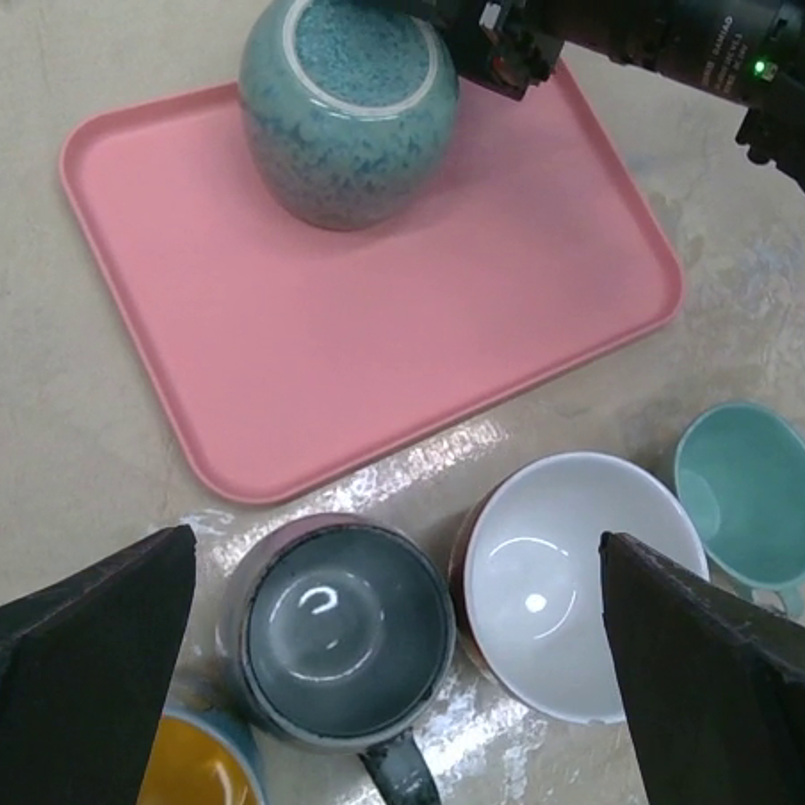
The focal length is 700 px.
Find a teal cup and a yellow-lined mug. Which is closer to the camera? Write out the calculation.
Teal cup: pixel (752, 490), depth ≈ 38.1 cm
Yellow-lined mug: pixel (202, 802), depth ≈ 29.6 cm
Compare the depths: 29.6 < 38.1
Closer to the camera: yellow-lined mug
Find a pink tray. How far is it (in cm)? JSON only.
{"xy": [305, 351], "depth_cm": 36.1}
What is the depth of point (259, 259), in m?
0.366
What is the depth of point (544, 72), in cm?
33.9
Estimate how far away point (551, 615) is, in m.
0.359
